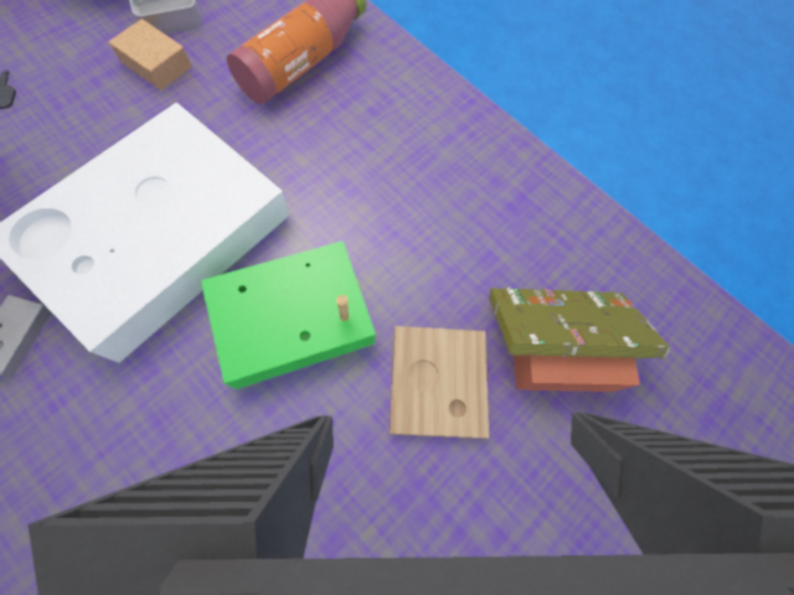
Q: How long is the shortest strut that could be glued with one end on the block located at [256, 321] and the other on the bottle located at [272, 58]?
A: approx. 0.182 m
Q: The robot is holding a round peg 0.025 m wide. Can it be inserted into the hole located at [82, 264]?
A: no
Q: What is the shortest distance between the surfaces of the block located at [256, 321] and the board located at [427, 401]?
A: approx. 0.016 m
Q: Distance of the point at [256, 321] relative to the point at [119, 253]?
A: approx. 0.122 m
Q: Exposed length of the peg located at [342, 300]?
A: approx. 0.039 m
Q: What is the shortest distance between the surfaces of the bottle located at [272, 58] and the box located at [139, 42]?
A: approx. 0.054 m
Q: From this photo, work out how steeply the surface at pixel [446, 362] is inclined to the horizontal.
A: approx. 0°
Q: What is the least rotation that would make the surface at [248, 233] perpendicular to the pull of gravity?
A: approx. 90°
